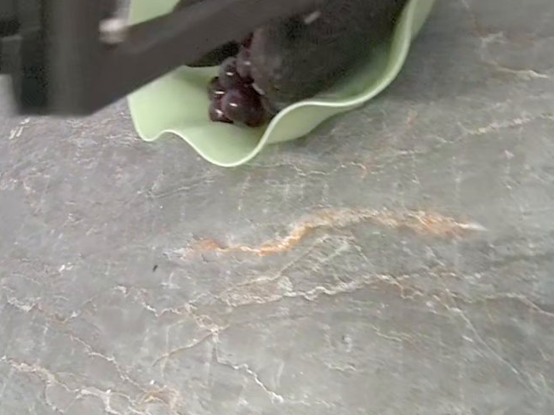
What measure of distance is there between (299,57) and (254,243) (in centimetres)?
11.0

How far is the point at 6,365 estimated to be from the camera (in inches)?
15.70

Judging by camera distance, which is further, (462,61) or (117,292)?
(117,292)

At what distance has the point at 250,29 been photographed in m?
0.162

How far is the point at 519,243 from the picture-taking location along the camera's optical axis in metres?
0.252

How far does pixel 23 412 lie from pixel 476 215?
0.305 meters

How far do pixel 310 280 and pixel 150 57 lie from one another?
176 millimetres

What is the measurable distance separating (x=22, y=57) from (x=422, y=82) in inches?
9.29

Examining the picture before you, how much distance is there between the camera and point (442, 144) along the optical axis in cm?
29.4

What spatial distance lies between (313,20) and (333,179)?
0.301ft

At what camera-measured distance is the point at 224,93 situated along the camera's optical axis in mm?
347

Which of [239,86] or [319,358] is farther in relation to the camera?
[239,86]

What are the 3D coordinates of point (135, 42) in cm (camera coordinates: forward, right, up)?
(14.4, -3.5, 3.8)

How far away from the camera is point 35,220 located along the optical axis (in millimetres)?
458

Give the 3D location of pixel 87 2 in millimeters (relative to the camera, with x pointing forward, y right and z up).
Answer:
(127, -42, 42)

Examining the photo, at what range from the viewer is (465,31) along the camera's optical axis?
1.041 ft

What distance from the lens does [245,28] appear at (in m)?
0.161

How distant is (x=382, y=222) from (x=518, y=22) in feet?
0.393

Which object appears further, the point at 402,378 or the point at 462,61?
the point at 462,61

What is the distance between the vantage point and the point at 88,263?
0.400 m

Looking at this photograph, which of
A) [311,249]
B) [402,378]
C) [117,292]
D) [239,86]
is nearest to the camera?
[402,378]

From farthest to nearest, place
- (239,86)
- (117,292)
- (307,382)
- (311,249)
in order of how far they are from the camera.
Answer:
(117,292) > (239,86) > (311,249) > (307,382)

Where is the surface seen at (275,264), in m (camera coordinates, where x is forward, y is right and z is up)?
(0.314, -0.001, -0.030)
